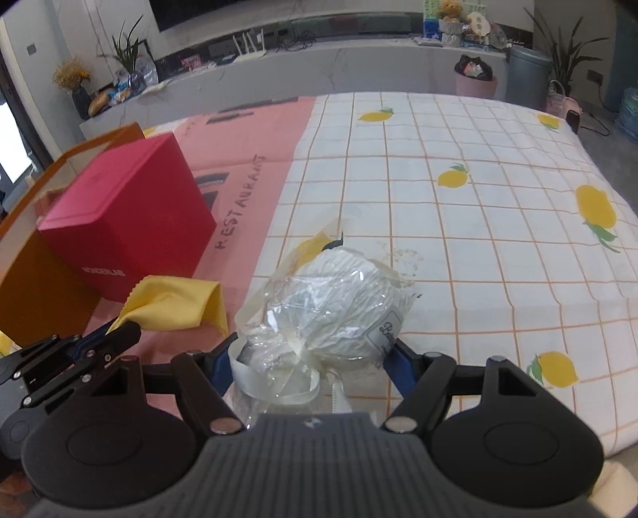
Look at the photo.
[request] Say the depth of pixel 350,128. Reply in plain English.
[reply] Estimated at 39.2cm.
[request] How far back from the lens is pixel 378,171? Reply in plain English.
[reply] Its depth is about 31.6cm.
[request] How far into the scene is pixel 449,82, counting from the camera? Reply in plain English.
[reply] Looks like 125.4cm.
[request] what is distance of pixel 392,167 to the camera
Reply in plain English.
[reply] 31.7cm.
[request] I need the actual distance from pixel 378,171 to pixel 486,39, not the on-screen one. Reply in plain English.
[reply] Around 164.3cm, point to point.
